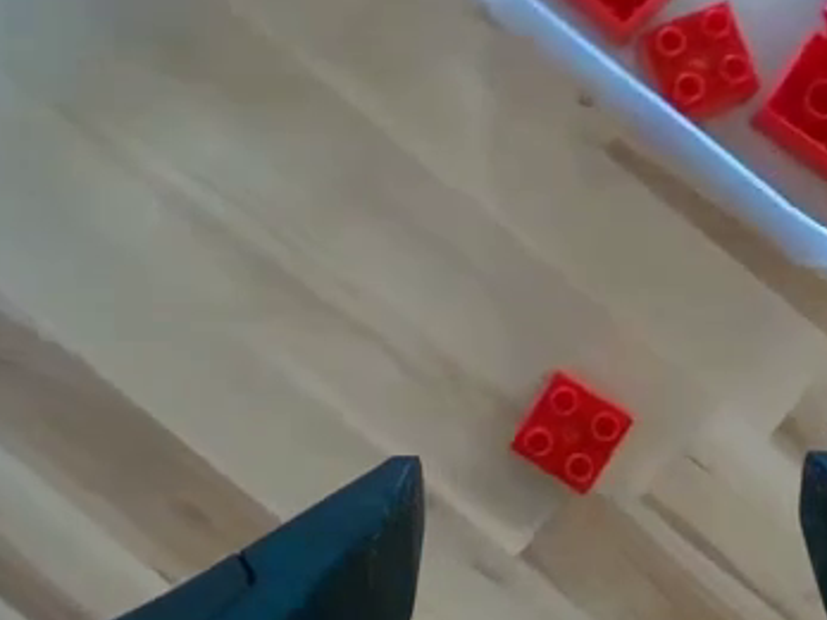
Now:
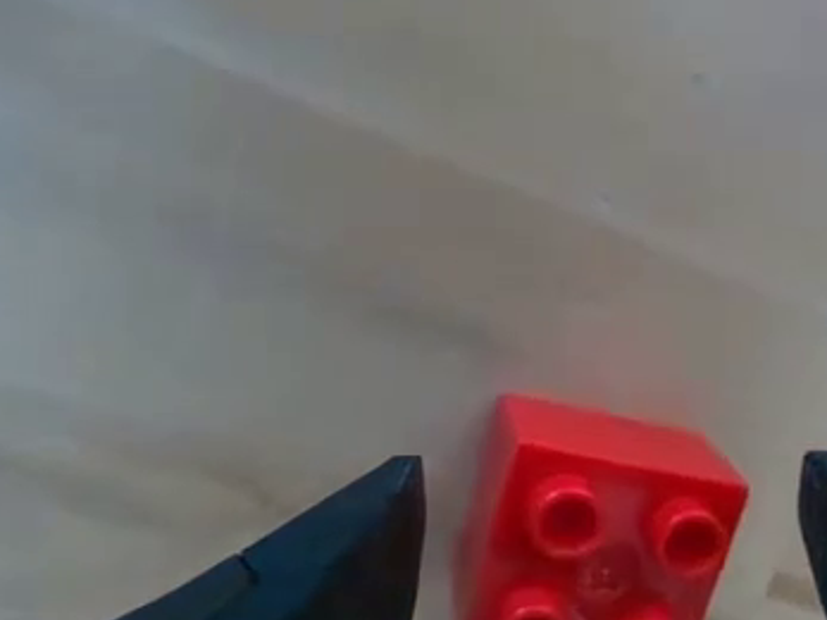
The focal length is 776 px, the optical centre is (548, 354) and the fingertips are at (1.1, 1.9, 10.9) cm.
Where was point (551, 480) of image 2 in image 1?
[563, 385]
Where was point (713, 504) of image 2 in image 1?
[618, 417]
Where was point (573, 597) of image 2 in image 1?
[557, 432]
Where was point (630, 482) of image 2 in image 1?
[594, 392]
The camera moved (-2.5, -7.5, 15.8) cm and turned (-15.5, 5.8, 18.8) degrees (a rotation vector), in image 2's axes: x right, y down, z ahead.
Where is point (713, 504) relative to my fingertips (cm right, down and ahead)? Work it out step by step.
Same point in image 1: (618, 417)
Lens distortion: small
Without the rotation = (618, 417) rotated by (15.5, -5.8, -18.8) degrees = (523, 195)
Parallax in y = 195 - 504 = -309 px
Pixels from centre = 195 - 354 = -159 px
Depth = (focal length * move down - pixels from centre * move ahead) / parallax = (776 * (-7.5) - (-159) * 15.8) / (-309) = (-5820 - (-2512.2)) / (-309) = -3307.8 / (-309) = 10.7 cm
Right of the camera = (x - centre x) * depth / focal length = (713 - 548) * 10.7 / 776 = 2.3 cm
Down from the camera = (y - centre y) * depth / focal length = (504 - 354) * 10.7 / 776 = 2.1 cm
Offset = (right, down, depth) - fingertips = (2.3, 2.1, 10.7) - (1.1, 1.9, 10.9) = (1.2, 0.2, -0.2) cm
If I closed now, would that point be between the fingertips? yes
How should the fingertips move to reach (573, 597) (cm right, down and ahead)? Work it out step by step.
Same point in image 1: (557, 432)
Lens distortion: small
Without the rotation = (557, 432) rotated by (15.5, -5.8, -18.8) degrees = (469, 230)
Parallax in y = 230 - 597 = -367 px
Pixels from centre = 230 - 354 = -124 px
Depth = (focal length * move down - pixels from centre * move ahead) / parallax = (776 * (-7.5) - (-124) * 15.8) / (-367) = (-5820 - (-1959.2)) / (-367) = -3860.8 / (-367) = 10.5 cm
Right of the camera = (x - centre x) * depth / focal length = (573 - 548) * 10.5 / 776 = 0.3 cm
Down from the camera = (y - centre y) * depth / focal length = (597 - 354) * 10.5 / 776 = 3.3 cm
Offset = (right, down, depth) - fingertips = (0.3, 3.3, 10.5) - (1.1, 1.9, 10.9) = (-0.8, 1.4, -0.4) cm
If I closed now, would that point be between the fingertips? maybe
